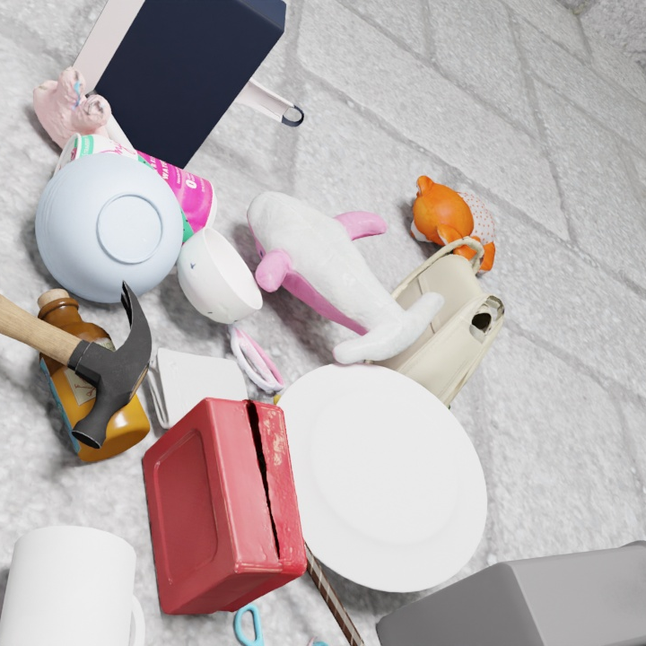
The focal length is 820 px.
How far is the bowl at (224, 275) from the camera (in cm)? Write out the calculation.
Opposite edges: (194, 233), (243, 318)
Physical size: about 10.4 cm
Size in pixels = sqrt((243 - 194)^2 + (318 - 233)^2) = 98 px
Distance = focal length * physical size / size in pixels = 820 * 10.4 / 98 = 87.0 cm
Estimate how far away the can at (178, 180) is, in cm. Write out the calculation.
Opposite edges: (68, 142), (211, 222)
Physical size: about 17.8 cm
Size in pixels = sqrt((211 - 68)^2 + (222 - 142)^2) = 164 px
Distance = focal length * physical size / size in pixels = 820 * 17.8 / 164 = 89.0 cm
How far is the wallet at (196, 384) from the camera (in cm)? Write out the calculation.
Opposite edges: (147, 386), (246, 386)
Physical size: about 9.9 cm
Size in pixels = 246 - 147 = 99 px
Distance = focal length * physical size / size in pixels = 820 * 9.9 / 99 = 82.0 cm
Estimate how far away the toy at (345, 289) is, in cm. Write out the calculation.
Opposite edges: (256, 196), (410, 346)
Physical size: about 25.0 cm
Size in pixels = sqrt((410 - 256)^2 + (346 - 196)^2) = 215 px
Distance = focal length * physical size / size in pixels = 820 * 25.0 / 215 = 95.3 cm
